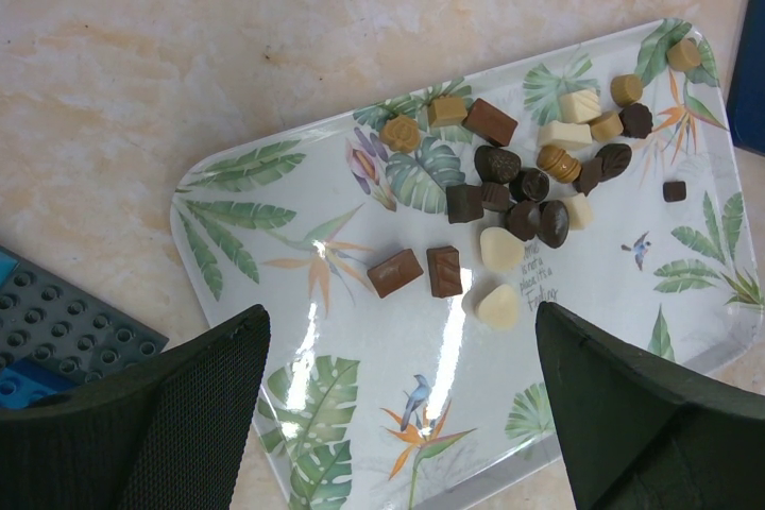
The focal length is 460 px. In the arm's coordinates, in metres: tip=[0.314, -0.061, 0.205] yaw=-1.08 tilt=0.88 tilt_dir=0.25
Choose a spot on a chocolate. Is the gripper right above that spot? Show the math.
Chocolate: pixel (400, 270)
Going straight down, the gripper lands at: (329, 277)
Offset right in the image ≈ 0.046 m
Offset up in the image ≈ 0.005 m
Image right, in the arm's axes = (cos(yaw), sin(yaw)) = (cos(-1.08), sin(-1.08)) = (0.471, -0.882)
Image up, in the arm's axes = (-sin(yaw), cos(yaw)) = (0.882, 0.471)
Move = offset right × image right + offset up × image up = 0.046 × (0.471, -0.882) + 0.005 × (0.882, 0.471) = (0.026, -0.038) m
Goal = tip + move = (0.314, -0.061) + (0.026, -0.038) = (0.340, -0.099) m
Distance to move = √(0.026² + (-0.038)²) = 0.046 m
Lined up (within 0.02 m)? 0.046 ≥ 0.02, so no
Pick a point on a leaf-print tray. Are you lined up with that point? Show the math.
Leaf-print tray: pixel (403, 419)
Going straight down, the gripper lands at: (329, 277)
Offset right in the image ≈ 0.055 m
Offset up in the image ≈ -0.109 m
Image right, in the arm's axes = (cos(yaw), sin(yaw)) = (cos(-1.08), sin(-1.08)) = (0.471, -0.882)
Image up, in the arm's axes = (-sin(yaw), cos(yaw)) = (0.882, 0.471)
Move = offset right × image right + offset up × image up = 0.055 × (0.471, -0.882) + (-0.109) × (0.882, 0.471) = (-0.070, -0.100) m
Goal = tip + move = (0.314, -0.061) + (-0.070, -0.100) = (0.244, -0.161) m
Distance to move = √((-0.070)² + (-0.100)²) = 0.122 m
Lined up (within 0.02 m)? 0.122 ≥ 0.02, so no
